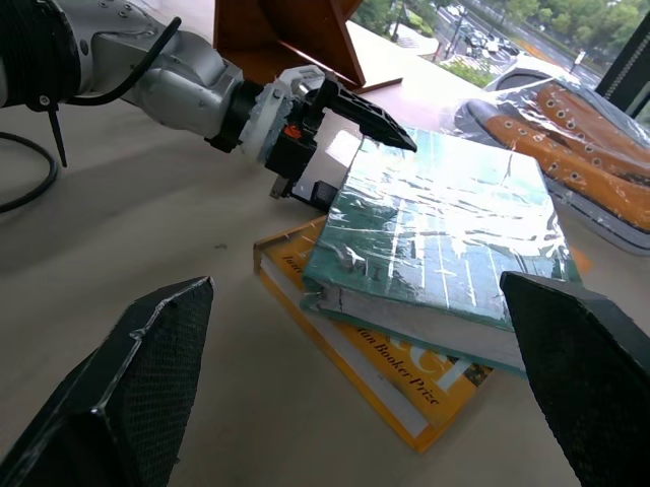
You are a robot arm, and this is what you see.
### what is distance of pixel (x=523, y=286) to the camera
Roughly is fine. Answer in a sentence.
In this image, the depth of pixel (x=523, y=286) is roughly 88 mm.

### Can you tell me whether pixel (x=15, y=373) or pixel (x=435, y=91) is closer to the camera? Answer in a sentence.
Comparing how far pixel (x=15, y=373) and pixel (x=435, y=91) are from the camera, the nearer is pixel (x=15, y=373).

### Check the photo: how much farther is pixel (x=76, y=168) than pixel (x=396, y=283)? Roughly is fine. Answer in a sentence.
With pixel (x=396, y=283) set to zero depth, pixel (x=76, y=168) sits at 91 mm.

